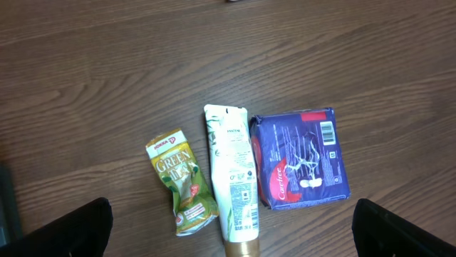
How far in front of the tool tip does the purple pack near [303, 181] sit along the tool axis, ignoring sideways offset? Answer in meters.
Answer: 0.174 meters ahead.
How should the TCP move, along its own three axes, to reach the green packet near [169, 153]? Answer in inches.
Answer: You'd move 3.0 inches left, 3.5 inches down and 7.4 inches forward.
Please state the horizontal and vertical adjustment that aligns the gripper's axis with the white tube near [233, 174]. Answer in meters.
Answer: The in-plane displacement from the gripper axis to the white tube near [233, 174] amounts to 0.007 meters right and 0.123 meters down.
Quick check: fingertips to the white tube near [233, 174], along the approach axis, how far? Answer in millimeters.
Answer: Roughly 187 millimeters ahead of the tips.
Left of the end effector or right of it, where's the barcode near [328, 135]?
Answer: I'm going with right.
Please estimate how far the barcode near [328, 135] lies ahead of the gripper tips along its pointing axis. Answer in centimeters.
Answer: 21.3 centimeters ahead.
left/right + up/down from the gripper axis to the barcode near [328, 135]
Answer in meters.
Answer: To line the gripper up with the barcode near [328, 135] in its own frame, it should move 0.139 meters right and 0.076 meters down.
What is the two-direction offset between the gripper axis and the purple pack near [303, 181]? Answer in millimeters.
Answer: The in-plane displacement from the gripper axis to the purple pack near [303, 181] amounts to 99 millimeters right and 125 millimeters down.
